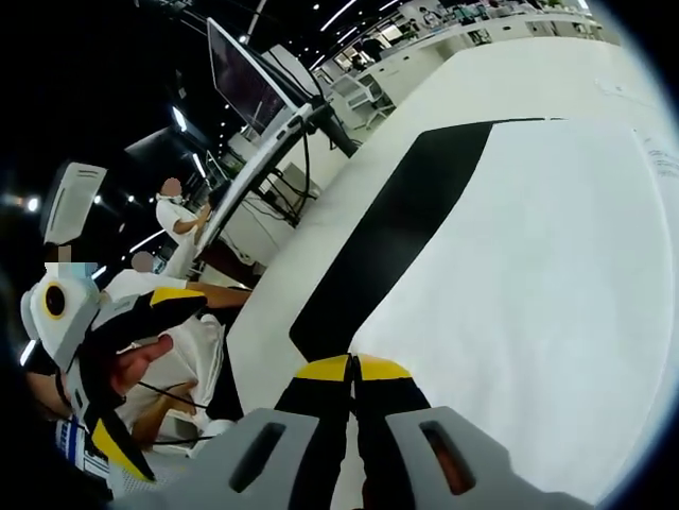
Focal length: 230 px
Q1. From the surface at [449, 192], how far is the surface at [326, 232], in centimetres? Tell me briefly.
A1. approx 15 cm

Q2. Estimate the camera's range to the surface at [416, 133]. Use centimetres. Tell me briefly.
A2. Depth: 27 cm.

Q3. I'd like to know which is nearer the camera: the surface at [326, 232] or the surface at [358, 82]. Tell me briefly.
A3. It looks like the surface at [326, 232] is nearer.

